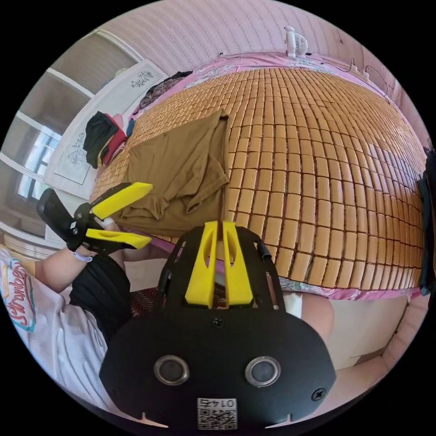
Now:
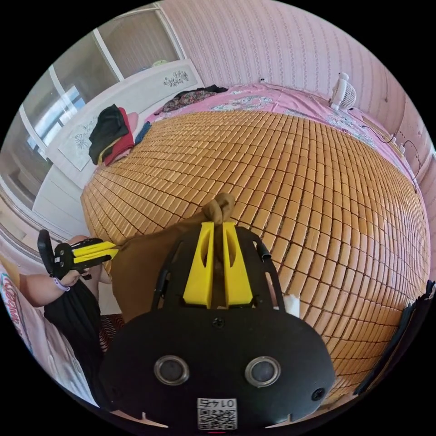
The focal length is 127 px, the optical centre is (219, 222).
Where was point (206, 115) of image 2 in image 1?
[182, 93]
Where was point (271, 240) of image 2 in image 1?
[259, 129]
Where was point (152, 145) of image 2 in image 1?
[143, 129]
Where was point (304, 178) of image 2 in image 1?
[272, 97]
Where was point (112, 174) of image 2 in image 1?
[115, 168]
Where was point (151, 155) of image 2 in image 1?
[146, 134]
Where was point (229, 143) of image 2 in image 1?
[209, 98]
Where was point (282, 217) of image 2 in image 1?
[262, 117]
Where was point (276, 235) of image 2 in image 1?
[262, 126]
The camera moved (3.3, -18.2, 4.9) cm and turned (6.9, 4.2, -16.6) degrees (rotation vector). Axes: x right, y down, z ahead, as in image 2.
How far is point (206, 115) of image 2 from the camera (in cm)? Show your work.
Match in image 1: (182, 93)
Lens distortion: too large to triangulate
Depth ≈ 56.6 cm
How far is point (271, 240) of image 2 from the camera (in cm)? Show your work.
Match in image 1: (259, 129)
Lens distortion: too large to triangulate
Depth ≈ 21.9 cm
